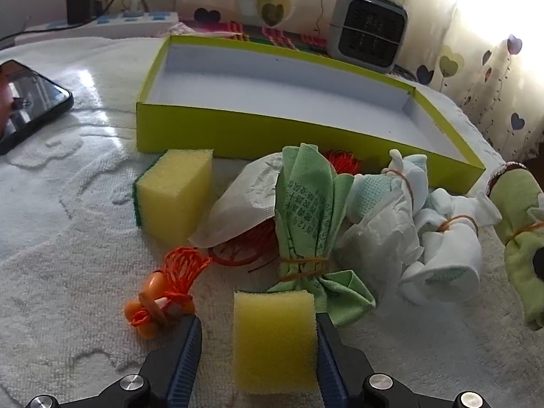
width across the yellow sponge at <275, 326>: 0.03 m
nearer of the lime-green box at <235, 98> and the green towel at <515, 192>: the green towel
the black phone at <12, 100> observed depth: 0.18 m
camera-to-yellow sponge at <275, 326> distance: 0.10 m
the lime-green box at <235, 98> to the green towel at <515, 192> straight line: 0.23 m
